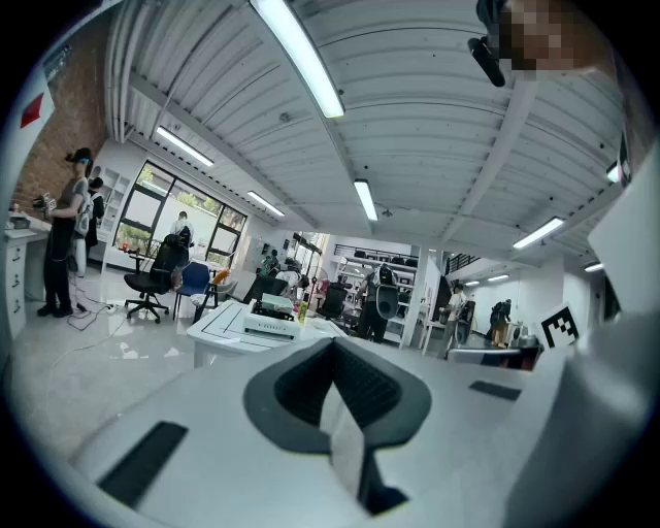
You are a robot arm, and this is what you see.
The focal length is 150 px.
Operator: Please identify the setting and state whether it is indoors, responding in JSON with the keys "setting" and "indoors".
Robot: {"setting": "open workshop or office space", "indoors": true}
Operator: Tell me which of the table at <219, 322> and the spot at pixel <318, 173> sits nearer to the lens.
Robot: The table at <219, 322>.
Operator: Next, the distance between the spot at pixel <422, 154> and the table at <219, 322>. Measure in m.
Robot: 2.49 meters.
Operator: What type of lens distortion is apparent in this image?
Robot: The image shows strong fisheye distortion, with curved lines and dark, rounded corners.
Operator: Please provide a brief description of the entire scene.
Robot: The photograph shows a spacious room with a white ribbed ceiling, large windows and a brick wall on the left. Several people are standing about the room among desks and office chairs. Part of a dark gripper occupies the lower foreground, and a pixelated area appears at the upper right.
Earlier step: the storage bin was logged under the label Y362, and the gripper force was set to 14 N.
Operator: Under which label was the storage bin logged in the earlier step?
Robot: The storage bin was logged under the label Y362.
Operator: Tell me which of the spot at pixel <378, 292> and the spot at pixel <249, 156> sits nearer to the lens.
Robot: The spot at pixel <378, 292>.
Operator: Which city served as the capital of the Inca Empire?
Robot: Cusco served as the capital of the Inca Empire.
